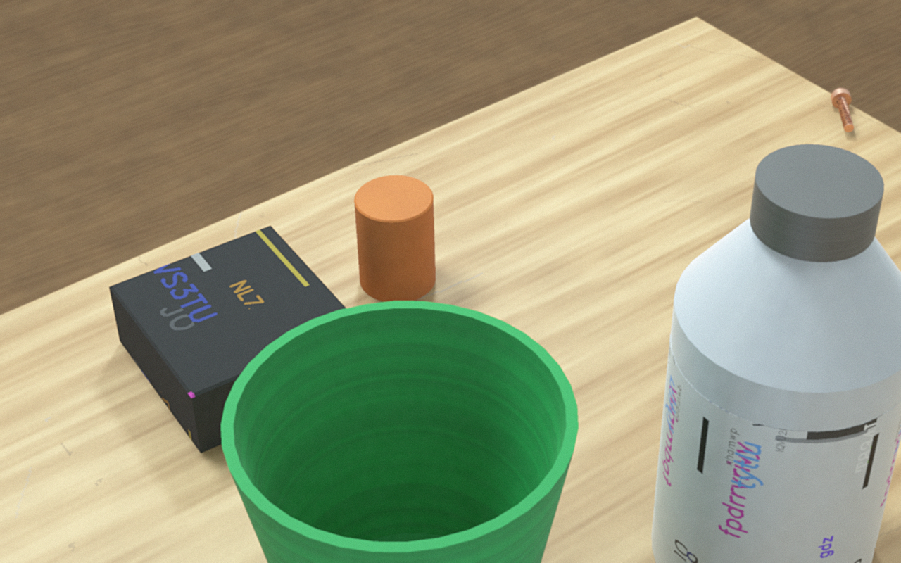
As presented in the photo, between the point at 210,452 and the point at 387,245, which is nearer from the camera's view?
the point at 210,452

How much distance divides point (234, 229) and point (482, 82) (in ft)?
5.957

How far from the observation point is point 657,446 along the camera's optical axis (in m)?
0.486

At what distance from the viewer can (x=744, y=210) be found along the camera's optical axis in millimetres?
579

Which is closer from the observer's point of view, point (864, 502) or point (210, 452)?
point (864, 502)

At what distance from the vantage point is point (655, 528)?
44.6 centimetres

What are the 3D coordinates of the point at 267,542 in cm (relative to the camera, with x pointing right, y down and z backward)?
(-4.4, 6.3, -37.8)

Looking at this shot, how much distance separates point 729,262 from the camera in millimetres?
385

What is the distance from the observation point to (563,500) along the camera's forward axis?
47.0 centimetres

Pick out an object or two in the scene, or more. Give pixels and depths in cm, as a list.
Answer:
- bottle (784, 376): 37.4 cm
- box (214, 321): 49.7 cm

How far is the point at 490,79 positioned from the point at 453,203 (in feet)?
5.930

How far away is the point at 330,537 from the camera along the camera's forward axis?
14.06 inches

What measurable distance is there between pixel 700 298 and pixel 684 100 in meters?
0.261

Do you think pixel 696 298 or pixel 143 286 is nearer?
pixel 696 298

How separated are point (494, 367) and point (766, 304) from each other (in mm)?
79

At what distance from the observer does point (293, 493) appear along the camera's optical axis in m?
0.424

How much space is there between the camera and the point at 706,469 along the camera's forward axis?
1.325 feet

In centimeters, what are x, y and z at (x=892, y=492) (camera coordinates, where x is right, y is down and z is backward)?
(13.2, 6.3, -47.0)
